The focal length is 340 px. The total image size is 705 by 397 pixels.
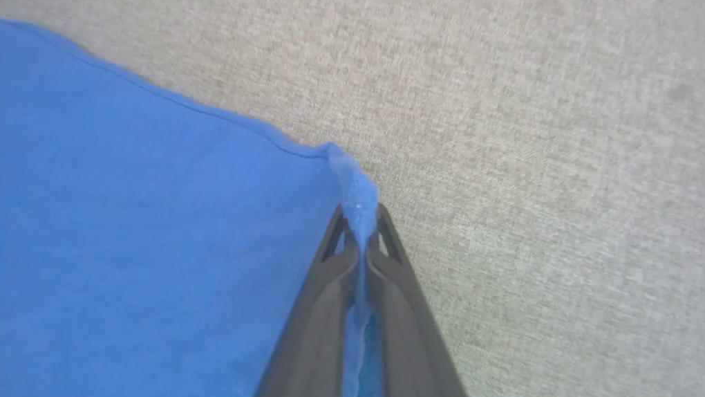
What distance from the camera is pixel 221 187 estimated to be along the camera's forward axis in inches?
5.26

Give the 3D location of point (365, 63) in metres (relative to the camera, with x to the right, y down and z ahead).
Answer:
(0.005, -0.055, 0.135)

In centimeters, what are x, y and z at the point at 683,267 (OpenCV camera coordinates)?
(11.9, 2.5, 12.1)

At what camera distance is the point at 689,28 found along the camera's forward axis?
4.94 inches

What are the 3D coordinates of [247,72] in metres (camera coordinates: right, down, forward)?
(-0.044, -0.053, 0.138)

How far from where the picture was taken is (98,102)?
0.137m

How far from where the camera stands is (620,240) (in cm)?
12.3

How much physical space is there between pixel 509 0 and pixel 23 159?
0.216 m

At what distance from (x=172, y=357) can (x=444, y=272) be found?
10.7cm

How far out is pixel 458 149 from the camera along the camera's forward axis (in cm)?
12.8

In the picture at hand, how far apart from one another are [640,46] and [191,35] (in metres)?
0.183

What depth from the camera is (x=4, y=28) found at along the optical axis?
14.1cm

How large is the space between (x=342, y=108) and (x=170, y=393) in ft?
0.410

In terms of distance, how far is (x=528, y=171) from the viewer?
126mm

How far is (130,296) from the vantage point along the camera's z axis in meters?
0.133

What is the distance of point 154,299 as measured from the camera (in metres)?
0.133

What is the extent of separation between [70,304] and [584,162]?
20.6 cm

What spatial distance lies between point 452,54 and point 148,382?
172 mm
